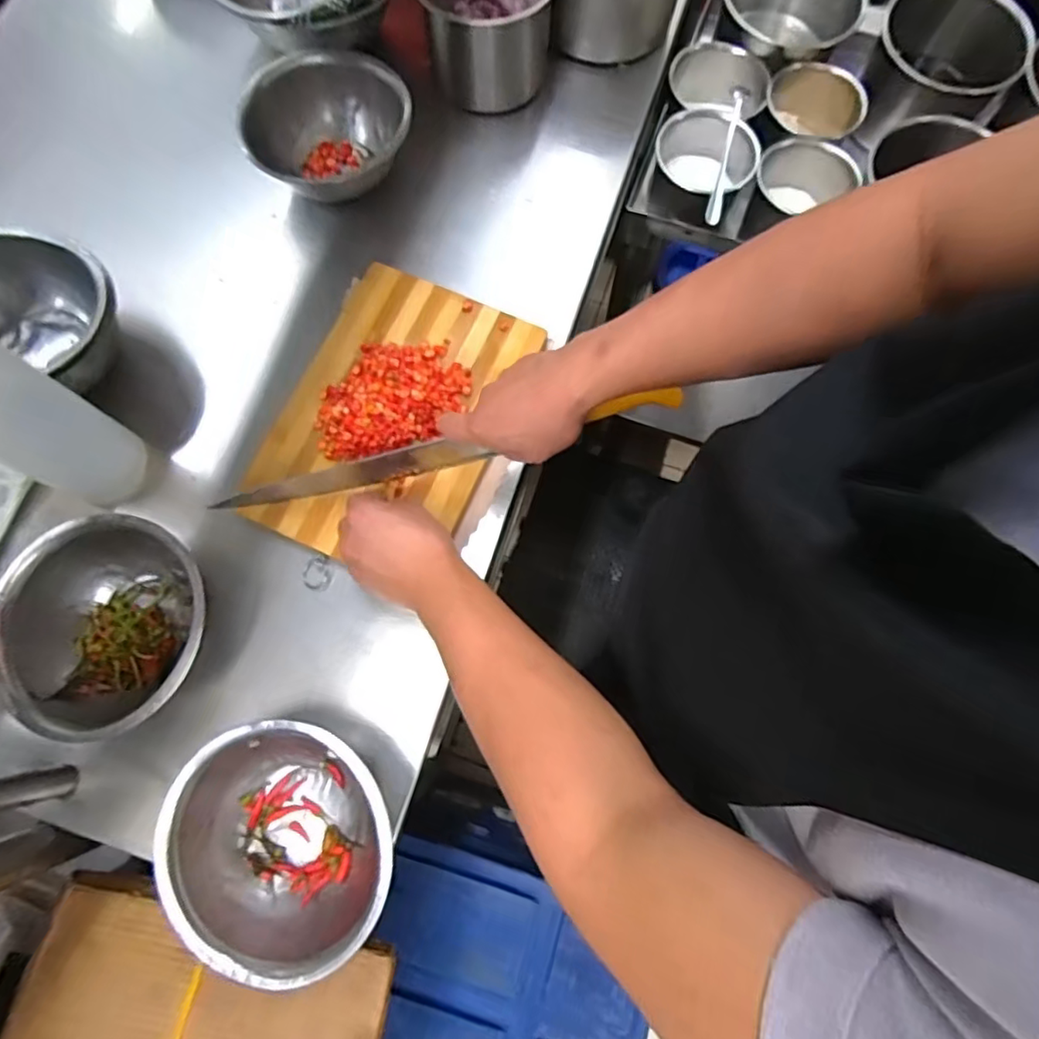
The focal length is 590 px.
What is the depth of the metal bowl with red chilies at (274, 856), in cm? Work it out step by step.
Opposite edges: (272, 719), (272, 992)
Real size ≈ 21.8 cm
Apparent size = 992 - 719 = 273 px
Depth = focal length * real size / apparent size = 590 * 21.8 / 273 = 47.1 cm
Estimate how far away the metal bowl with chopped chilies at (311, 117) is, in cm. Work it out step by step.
Opposite edges: (238, 127), (410, 127)
Real size ≈ 18.4 cm
Apparent size = 410 - 238 = 172 px
Depth = focal length * real size / apparent size = 590 * 18.4 / 172 = 63.1 cm
